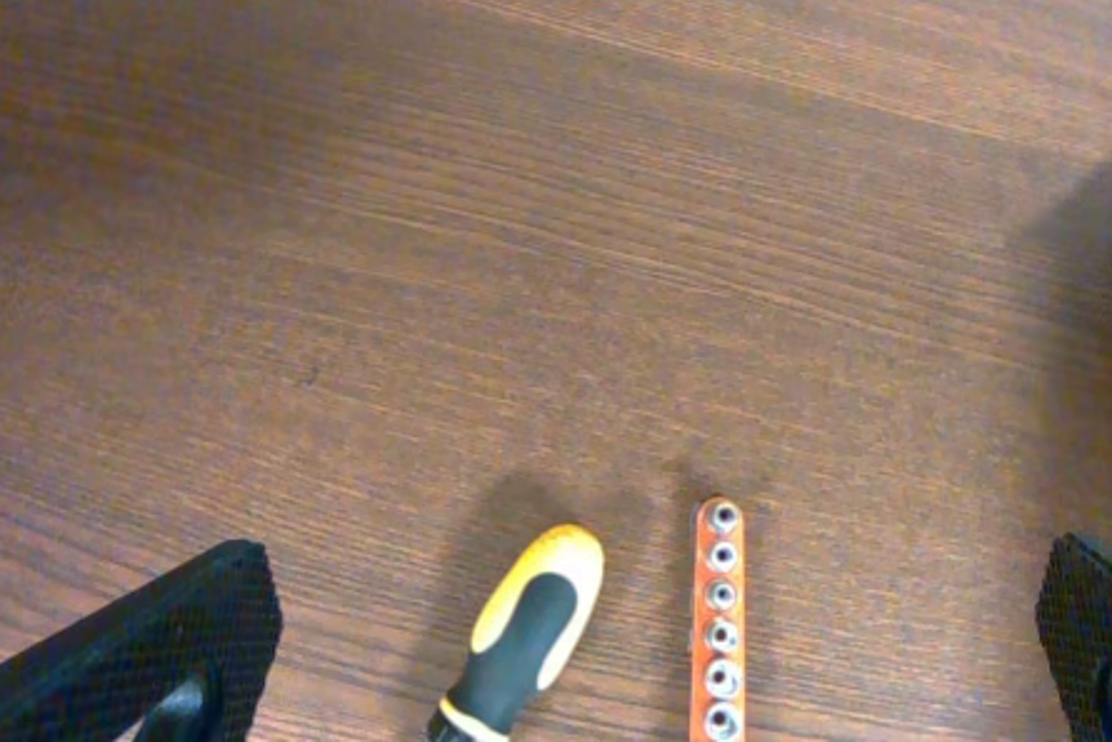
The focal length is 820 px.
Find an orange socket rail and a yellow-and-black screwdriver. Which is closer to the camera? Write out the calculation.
Orange socket rail: pixel (720, 520), depth ~ 27.3 cm
Yellow-and-black screwdriver: pixel (531, 620), depth ~ 24.7 cm
Compare the depths: 24.7 < 27.3
Closer to the camera: yellow-and-black screwdriver
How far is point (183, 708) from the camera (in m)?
0.081
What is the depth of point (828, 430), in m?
0.306
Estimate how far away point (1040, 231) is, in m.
0.346
